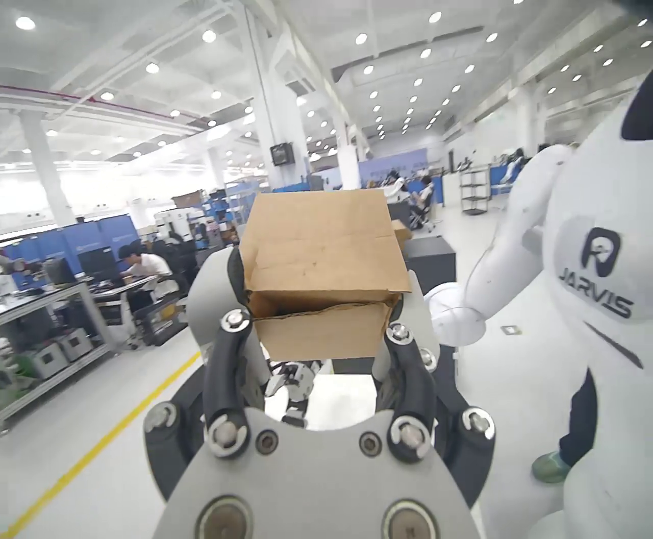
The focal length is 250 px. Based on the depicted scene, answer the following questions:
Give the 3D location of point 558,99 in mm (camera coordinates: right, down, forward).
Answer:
(6278, -4542, 5709)

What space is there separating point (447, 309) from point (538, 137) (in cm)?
868.0

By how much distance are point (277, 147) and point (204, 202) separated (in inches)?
104.97

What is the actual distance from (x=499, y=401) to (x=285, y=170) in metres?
7.246

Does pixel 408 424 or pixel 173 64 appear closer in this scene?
pixel 408 424

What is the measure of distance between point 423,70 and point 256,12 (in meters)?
5.164

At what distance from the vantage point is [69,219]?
18.241 feet

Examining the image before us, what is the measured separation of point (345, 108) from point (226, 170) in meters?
4.507

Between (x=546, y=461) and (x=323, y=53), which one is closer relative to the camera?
(x=546, y=461)

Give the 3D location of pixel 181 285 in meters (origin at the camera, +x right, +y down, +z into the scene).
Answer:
(-1.933, 0.167, 3.393)

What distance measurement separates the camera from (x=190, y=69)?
5816 millimetres

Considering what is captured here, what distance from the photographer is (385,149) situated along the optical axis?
801.9cm

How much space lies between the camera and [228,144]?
7.611m

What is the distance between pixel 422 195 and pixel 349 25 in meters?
4.973

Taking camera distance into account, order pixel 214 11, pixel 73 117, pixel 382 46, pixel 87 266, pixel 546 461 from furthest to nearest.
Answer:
pixel 382 46 > pixel 73 117 > pixel 214 11 > pixel 87 266 > pixel 546 461

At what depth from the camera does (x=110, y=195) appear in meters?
6.513

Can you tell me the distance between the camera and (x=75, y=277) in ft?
8.980

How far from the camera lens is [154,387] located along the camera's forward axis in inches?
81.32

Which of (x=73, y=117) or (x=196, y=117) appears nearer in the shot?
(x=73, y=117)

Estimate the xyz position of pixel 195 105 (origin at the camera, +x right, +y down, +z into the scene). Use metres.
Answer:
(-3.594, -4.877, 6.833)

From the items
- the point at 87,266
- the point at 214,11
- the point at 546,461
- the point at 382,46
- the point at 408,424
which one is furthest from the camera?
the point at 382,46

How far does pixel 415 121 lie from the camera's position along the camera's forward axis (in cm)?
789.1

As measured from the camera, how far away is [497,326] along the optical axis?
6.376ft
